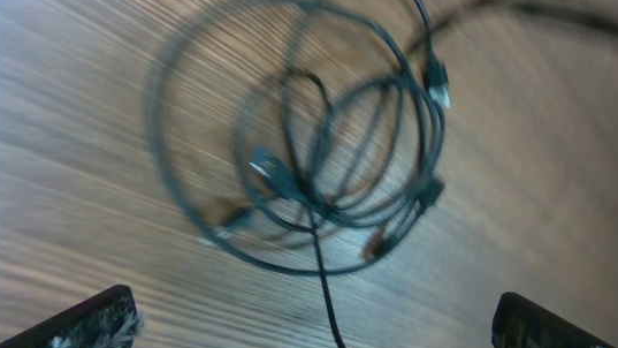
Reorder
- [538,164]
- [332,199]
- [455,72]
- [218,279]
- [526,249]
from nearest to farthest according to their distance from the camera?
1. [218,279]
2. [332,199]
3. [455,72]
4. [538,164]
5. [526,249]

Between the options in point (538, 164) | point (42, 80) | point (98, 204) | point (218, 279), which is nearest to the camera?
point (42, 80)

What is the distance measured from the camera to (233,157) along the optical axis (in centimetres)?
21.5

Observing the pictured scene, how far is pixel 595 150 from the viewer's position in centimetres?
38.1

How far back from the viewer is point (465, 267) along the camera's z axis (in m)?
0.331

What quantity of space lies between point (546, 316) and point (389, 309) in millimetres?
240

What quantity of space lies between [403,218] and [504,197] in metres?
0.117

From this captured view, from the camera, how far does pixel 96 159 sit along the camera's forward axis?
0.609 ft

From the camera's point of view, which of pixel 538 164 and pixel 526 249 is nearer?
pixel 538 164

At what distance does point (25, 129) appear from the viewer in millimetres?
171

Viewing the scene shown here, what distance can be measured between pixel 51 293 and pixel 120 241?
40mm

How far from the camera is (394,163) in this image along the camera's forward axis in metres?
0.267

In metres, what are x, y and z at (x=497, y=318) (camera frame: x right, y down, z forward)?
(0.048, 0.037, 0.093)

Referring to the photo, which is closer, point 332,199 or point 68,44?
point 68,44

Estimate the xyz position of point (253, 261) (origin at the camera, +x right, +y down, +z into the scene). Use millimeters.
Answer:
(-35, 55, 236)

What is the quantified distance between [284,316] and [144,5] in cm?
20.4

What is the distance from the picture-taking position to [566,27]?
1.033 feet

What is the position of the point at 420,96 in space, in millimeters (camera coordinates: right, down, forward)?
(79, -55, 263)

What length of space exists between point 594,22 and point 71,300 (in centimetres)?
45.4

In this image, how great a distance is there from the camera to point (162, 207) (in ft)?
0.671

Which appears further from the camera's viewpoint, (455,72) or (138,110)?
(455,72)

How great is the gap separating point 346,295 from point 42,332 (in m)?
0.231

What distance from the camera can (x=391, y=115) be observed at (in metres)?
0.256
